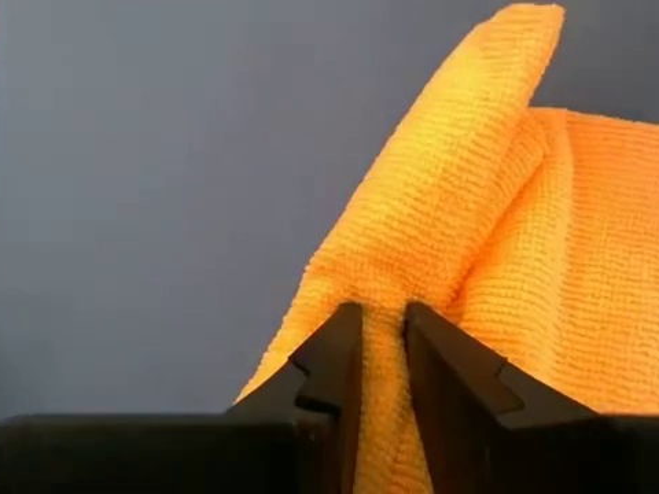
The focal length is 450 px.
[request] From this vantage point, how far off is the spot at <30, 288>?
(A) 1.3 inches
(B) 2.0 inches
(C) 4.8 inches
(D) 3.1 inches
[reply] C
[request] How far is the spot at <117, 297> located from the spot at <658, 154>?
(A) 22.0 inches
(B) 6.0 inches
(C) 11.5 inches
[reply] B
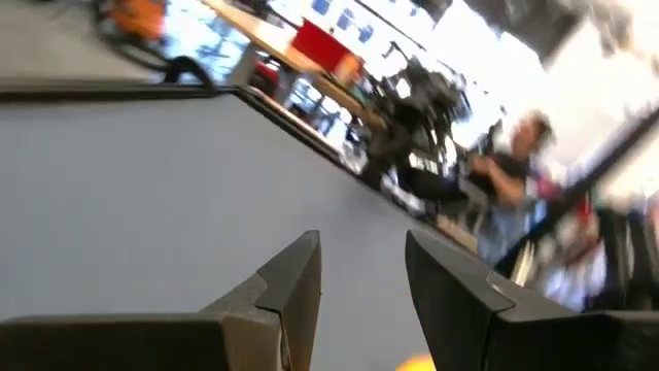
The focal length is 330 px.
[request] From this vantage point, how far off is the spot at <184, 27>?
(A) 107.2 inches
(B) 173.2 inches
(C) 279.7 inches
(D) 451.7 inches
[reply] A
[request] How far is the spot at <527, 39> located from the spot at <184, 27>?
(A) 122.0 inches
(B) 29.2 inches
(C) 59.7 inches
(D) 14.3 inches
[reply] A
